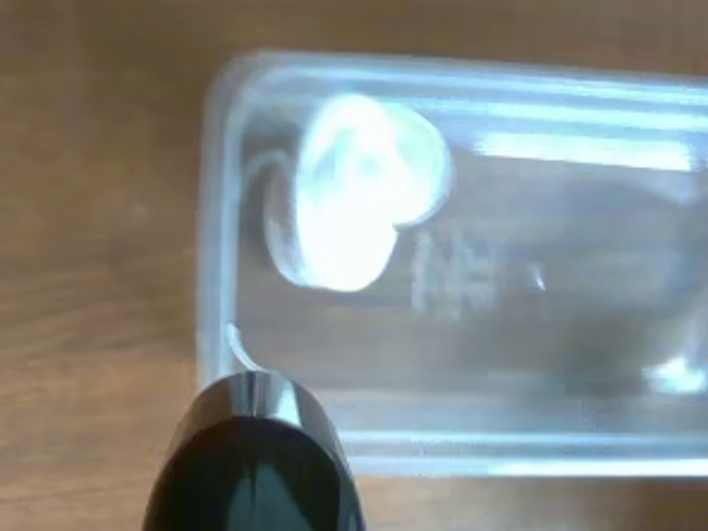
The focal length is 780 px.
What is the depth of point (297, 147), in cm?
24.7
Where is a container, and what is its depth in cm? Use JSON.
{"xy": [584, 273], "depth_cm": 36.7}
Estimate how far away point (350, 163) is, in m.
0.229
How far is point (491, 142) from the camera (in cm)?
35.4
